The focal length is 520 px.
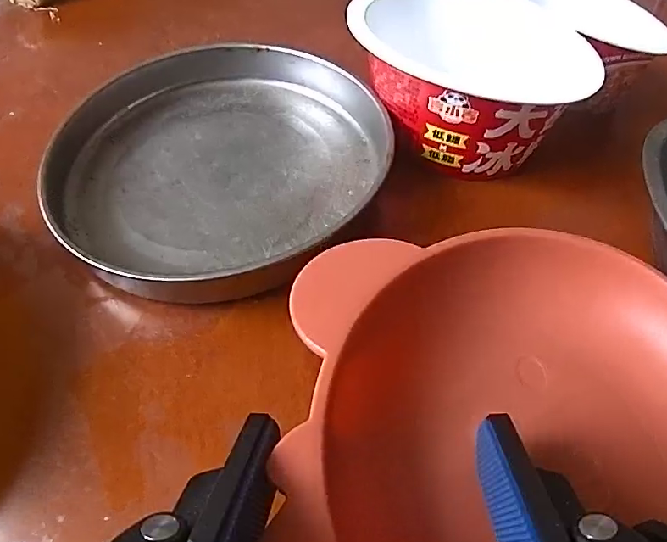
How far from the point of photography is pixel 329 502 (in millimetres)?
98

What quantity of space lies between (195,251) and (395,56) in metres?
0.098

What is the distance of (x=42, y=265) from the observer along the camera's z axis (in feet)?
0.580

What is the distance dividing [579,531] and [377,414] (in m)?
0.063

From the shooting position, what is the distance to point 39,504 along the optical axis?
12.4 cm

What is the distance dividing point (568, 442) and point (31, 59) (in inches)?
13.92

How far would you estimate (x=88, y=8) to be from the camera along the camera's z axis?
322 mm

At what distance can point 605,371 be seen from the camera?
0.461ft

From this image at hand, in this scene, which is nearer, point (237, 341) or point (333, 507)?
point (333, 507)

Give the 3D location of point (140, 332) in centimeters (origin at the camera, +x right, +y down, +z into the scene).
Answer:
(-6.3, 2.0, 16.1)

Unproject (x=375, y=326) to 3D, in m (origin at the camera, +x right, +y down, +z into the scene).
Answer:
(0.011, 0.014, 0.132)

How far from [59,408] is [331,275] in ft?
0.312

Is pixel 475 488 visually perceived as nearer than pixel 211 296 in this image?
Yes

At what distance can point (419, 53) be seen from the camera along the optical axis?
23.9 centimetres

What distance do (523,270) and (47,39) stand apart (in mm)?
334

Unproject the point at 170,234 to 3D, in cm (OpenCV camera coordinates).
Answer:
(-6.0, -1.4, 18.6)

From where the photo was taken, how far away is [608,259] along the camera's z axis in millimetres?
143

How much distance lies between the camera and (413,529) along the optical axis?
11.2cm

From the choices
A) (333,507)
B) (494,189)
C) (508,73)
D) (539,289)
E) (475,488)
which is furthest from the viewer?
(508,73)

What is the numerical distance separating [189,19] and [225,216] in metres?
0.188

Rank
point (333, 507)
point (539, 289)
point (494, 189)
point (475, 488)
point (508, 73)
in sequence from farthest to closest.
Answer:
1. point (508, 73)
2. point (494, 189)
3. point (539, 289)
4. point (475, 488)
5. point (333, 507)

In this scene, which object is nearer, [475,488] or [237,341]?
[475,488]

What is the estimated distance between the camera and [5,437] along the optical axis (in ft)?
0.443
